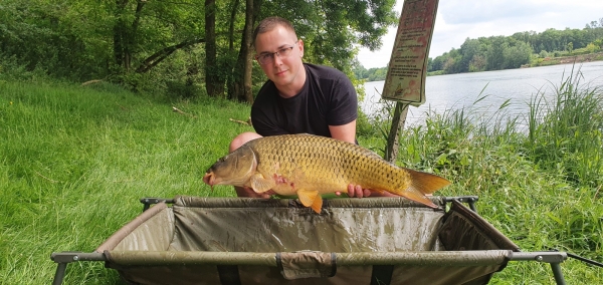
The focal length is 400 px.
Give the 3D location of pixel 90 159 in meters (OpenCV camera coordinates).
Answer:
(-1.21, 0.10, 2.29)

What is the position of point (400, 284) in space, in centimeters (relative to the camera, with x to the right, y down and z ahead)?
(26, 38, 107)

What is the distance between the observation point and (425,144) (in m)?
2.73

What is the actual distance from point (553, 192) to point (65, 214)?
2.38m

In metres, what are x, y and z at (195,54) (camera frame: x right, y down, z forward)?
(-2.79, -2.31, 10.52)

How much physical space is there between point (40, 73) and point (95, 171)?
6565mm

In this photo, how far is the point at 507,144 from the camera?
2926 millimetres

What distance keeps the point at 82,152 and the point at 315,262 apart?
1.99 metres

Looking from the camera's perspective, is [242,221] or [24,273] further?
[242,221]

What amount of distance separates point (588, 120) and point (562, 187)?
119 centimetres

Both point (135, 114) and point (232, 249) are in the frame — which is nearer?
point (232, 249)

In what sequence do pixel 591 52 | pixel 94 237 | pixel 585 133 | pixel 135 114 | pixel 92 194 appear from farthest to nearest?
pixel 591 52 → pixel 135 114 → pixel 585 133 → pixel 92 194 → pixel 94 237

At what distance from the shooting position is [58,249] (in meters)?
1.30

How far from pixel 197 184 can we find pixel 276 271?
1.30m

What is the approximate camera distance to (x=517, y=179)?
231 centimetres

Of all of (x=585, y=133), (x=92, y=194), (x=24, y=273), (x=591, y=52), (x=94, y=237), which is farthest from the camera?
(x=591, y=52)

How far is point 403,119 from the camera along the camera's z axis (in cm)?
217

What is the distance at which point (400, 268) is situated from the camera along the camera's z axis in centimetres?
101

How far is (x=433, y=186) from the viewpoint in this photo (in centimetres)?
126

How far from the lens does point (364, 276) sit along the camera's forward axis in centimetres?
102

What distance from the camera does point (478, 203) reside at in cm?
209

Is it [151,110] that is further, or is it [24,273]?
[151,110]

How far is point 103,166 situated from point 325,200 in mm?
1350
